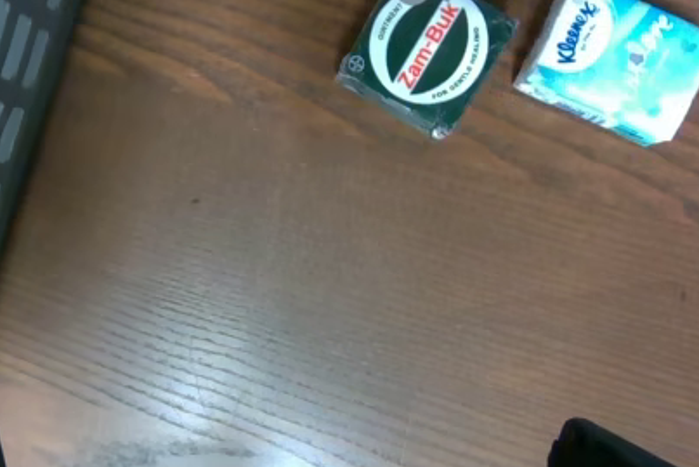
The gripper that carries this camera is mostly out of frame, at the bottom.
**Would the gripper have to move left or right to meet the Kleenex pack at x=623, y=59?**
right

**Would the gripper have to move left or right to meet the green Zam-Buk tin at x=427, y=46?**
right

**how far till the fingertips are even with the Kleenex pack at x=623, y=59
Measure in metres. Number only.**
0.200

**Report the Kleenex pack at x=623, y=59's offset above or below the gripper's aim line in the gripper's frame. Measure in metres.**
up: 0.040

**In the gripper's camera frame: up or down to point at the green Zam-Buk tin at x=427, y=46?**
up

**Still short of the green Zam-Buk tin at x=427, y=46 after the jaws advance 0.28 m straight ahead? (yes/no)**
No

